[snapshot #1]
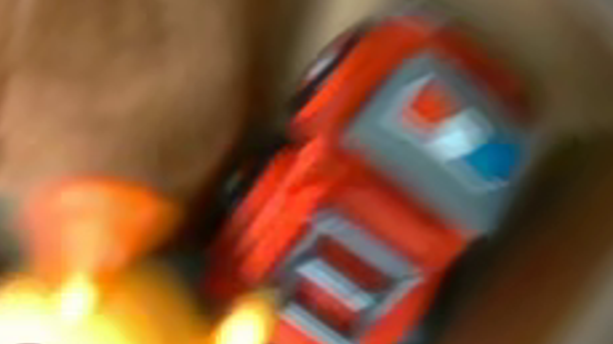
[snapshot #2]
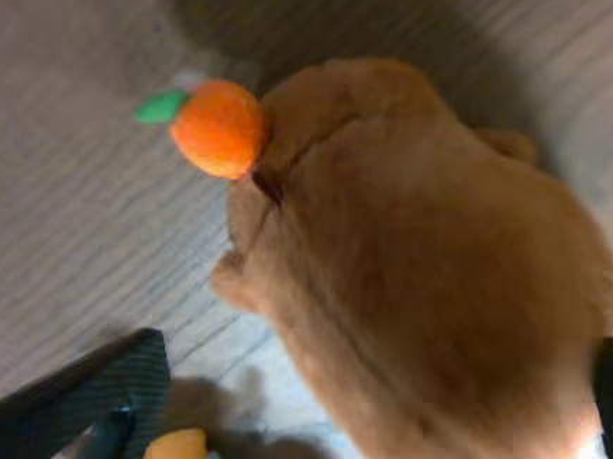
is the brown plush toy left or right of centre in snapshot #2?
right
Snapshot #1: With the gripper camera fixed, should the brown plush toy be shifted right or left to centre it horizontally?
right
